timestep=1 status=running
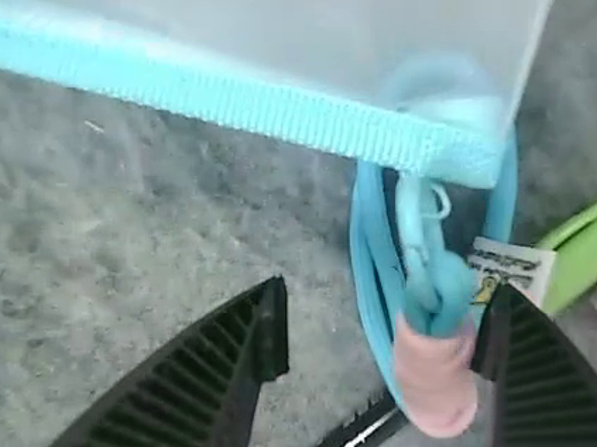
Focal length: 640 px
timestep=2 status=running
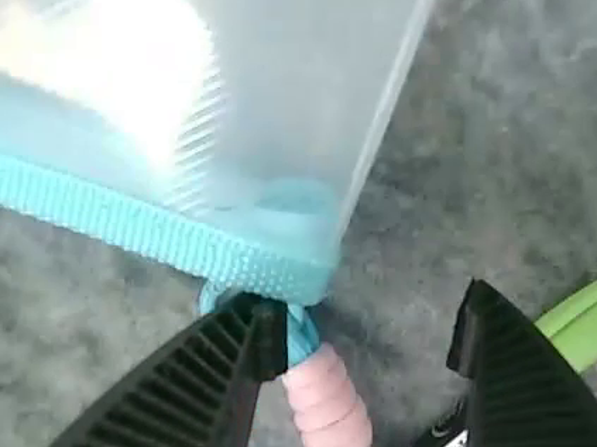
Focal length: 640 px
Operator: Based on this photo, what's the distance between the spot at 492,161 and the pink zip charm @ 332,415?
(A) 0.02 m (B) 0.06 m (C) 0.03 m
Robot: B
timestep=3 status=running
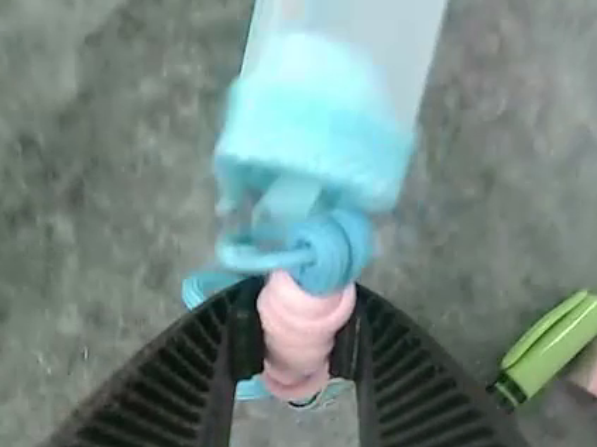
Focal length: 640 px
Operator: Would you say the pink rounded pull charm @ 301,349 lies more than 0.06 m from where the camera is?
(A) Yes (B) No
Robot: A
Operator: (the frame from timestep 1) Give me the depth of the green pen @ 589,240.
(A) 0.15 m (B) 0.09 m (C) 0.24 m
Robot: A
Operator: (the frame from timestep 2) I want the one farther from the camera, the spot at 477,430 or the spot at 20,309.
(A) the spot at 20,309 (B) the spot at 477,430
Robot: A
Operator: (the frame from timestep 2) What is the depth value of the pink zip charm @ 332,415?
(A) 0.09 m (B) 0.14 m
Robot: B
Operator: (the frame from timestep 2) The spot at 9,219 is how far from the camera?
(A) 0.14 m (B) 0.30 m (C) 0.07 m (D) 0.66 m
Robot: A
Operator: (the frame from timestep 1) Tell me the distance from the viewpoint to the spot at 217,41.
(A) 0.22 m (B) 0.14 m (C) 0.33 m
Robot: B
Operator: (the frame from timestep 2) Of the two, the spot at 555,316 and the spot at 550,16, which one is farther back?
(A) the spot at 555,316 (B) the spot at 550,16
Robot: A
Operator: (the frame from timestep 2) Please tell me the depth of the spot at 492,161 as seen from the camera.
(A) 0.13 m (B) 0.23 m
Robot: A
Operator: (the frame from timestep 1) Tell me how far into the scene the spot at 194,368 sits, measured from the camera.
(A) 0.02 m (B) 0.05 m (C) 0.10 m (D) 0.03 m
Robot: C
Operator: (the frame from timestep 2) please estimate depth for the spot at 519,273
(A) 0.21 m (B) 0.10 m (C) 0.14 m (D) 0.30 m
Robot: C
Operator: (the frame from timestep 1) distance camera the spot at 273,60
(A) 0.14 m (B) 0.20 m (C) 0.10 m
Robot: A
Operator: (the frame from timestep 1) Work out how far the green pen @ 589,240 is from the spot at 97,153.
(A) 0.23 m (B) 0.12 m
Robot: B
